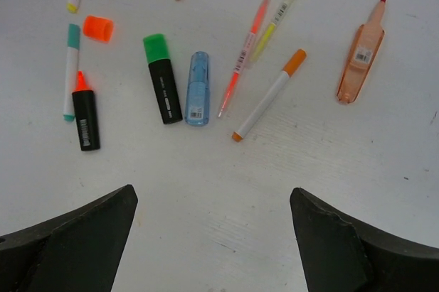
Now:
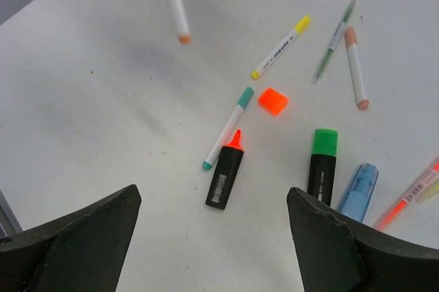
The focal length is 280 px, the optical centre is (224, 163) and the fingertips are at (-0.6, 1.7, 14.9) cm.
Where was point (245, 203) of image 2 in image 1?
[115, 134]
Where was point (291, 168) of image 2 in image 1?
[139, 85]
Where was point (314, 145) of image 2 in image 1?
[146, 55]
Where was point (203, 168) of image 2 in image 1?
[67, 121]
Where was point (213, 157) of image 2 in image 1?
[69, 107]
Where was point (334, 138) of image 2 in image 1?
[161, 40]
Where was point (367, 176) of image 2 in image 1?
[199, 64]
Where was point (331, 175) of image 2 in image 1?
[171, 76]
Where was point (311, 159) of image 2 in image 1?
[150, 69]
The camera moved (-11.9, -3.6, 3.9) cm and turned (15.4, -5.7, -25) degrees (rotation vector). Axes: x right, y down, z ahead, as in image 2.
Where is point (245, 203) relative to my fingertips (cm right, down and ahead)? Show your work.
Match in image 1: (115, 134)
Lens distortion: small
Without the rotation = (115, 134) rotated by (-15.4, 5.7, 25) degrees = (152, 171)
Shift in x = 152 - 245 = -93 px
Pixels from centre = 152 - 224 = -72 px
Depth = (focal length * move right - pixels from centre * move ahead) / shift = (280 * (-11.9) - (-72) * 3.9) / (-93) = (-3332 - (-280.8)) / (-93) = -3051.2 / (-93) = 32.8 cm
Right of the camera = (x - centre x) * depth / focal length = (245 - 224) * 32.8 / 280 = 2.5 cm
Down from the camera = (y - centre y) * depth / focal length = (203 - 163) * 32.8 / 280 = 4.7 cm
From the fingertips = (right, down, depth) - fingertips = (2.5, 4.7, 32.8) - (-0.6, 1.7, 14.9) = (3.1, 3.0, 17.9) cm
Is that point where the fingertips would close? no
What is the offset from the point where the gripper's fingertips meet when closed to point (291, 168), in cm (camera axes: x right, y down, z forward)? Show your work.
Match in image 1: (139, 85)
Lens distortion: small
Without the rotation = (139, 85) rotated by (-15.4, 5.7, 25) degrees = (194, 140)
Shift in x = 194 - 291 = -97 px
Pixels from centre = 194 - 224 = -30 px
Depth = (focal length * move right - pixels from centre * move ahead) / shift = (280 * (-11.9) - (-30) * 3.9) / (-97) = (-3332 - (-117)) / (-97) = -3215 / (-97) = 33.1 cm
Right of the camera = (x - centre x) * depth / focal length = (291 - 224) * 33.1 / 280 = 7.9 cm
Down from the camera = (y - centre y) * depth / focal length = (168 - 163) * 33.1 / 280 = 0.6 cm
From the fingertips = (right, down, depth) - fingertips = (7.9, 0.6, 33.1) - (-0.6, 1.7, 14.9) = (8.5, -1.1, 18.2) cm
Is that point where the fingertips would close? no
